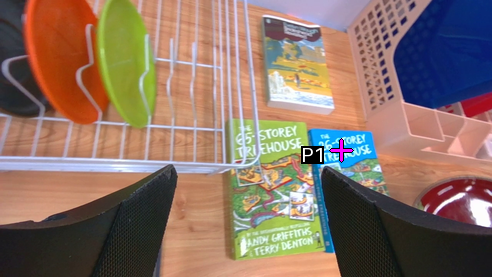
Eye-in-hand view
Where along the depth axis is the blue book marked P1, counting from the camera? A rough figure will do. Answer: Depth: 431 mm.
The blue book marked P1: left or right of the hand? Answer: Looks like right.
